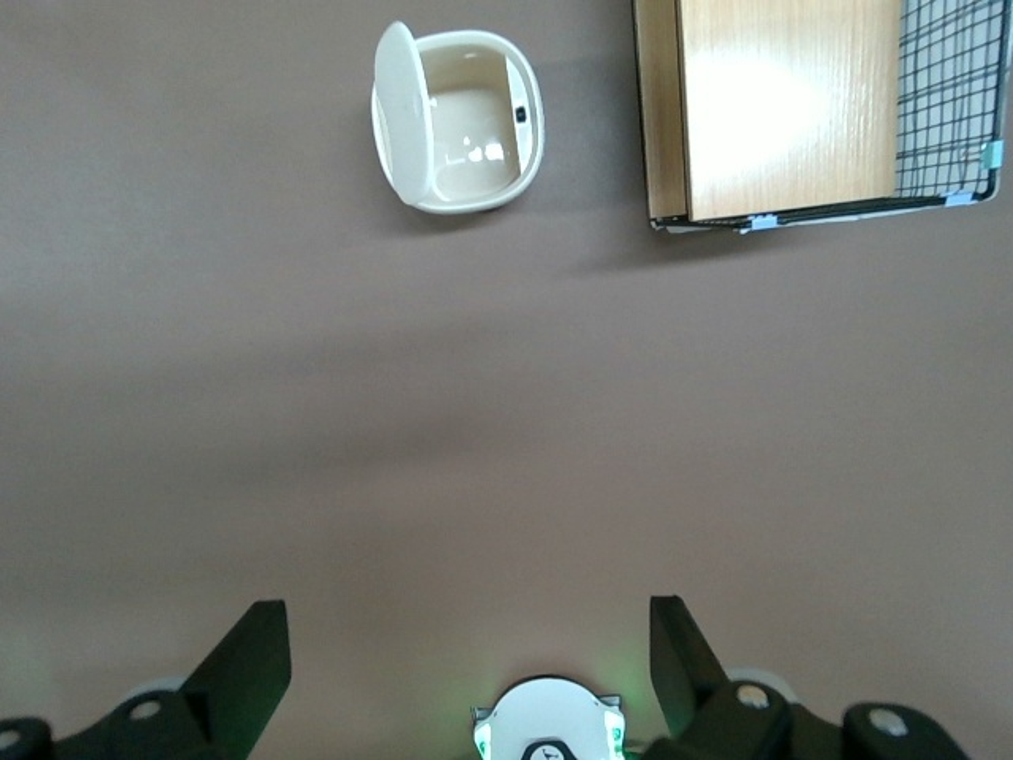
Operator: For a two-finger grasp, how wide is the trash can in cm? Round it. Tell me briefly.
Robot: 13 cm or so.
Operator: How far back from the lens is the lid in cm? Round it. Tell me briefly.
Robot: It's roughly 45 cm from the lens.
Operator: From the camera, how far is the trash can in cm? Round it. Tell me briefly.
Robot: It's 59 cm away.
